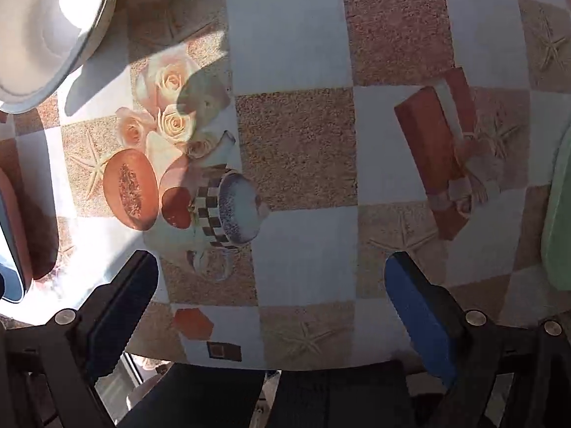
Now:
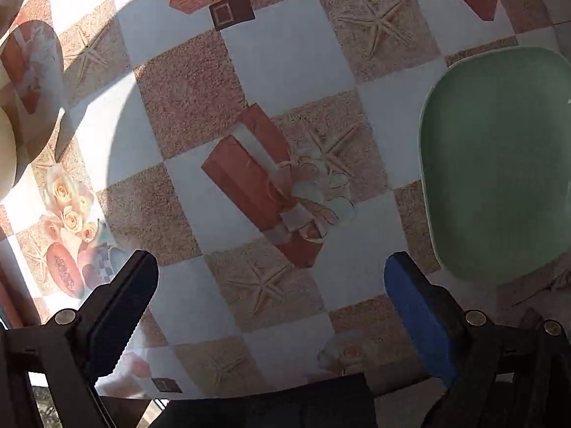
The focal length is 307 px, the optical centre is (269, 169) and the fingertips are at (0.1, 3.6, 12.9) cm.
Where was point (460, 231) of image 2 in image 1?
[565, 234]
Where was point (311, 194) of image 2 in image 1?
[478, 171]
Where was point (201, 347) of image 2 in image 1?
[295, 311]
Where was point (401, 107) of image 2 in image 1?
[549, 122]
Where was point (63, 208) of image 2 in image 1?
[166, 104]
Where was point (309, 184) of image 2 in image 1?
[479, 161]
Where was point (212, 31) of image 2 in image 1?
out of view
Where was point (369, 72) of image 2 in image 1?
[538, 83]
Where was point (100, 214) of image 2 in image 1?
[232, 126]
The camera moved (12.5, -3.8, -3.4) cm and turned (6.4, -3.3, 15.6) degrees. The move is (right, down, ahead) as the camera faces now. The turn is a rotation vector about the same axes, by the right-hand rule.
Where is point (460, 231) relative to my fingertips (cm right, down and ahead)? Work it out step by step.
Match in image 1: (565, 234)
Lens distortion: too large to triangulate
Depth by eye ≈ 19.4 cm
Right of the camera ≈ 14.4 cm
Down from the camera ≈ 4.7 cm
From the fingertips = (right, down, depth) − fingertips = (14.4, 4.7, 19.4) − (0.1, 3.6, 12.9) = (14.3, 1.1, 6.5) cm
Would closing now pinch that exact spot? no
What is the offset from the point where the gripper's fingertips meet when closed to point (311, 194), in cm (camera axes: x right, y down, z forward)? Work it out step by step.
Match in image 1: (478, 171)
Lens distortion: too large to triangulate
Depth by eye ≈ 20.6 cm
Right of the camera = (x − centre x) × depth / focal length = (311 − 269) × 20.6 / 307 = 2.8 cm
Down from the camera = (y − centre y) × depth / focal length = (194 − 169) × 20.6 / 307 = 1.7 cm
From the fingertips = (right, down, depth) − fingertips = (2.8, 1.7, 20.6) − (0.1, 3.6, 12.9) = (2.7, -1.9, 7.7) cm
Would closing now pinch that exact spot? no
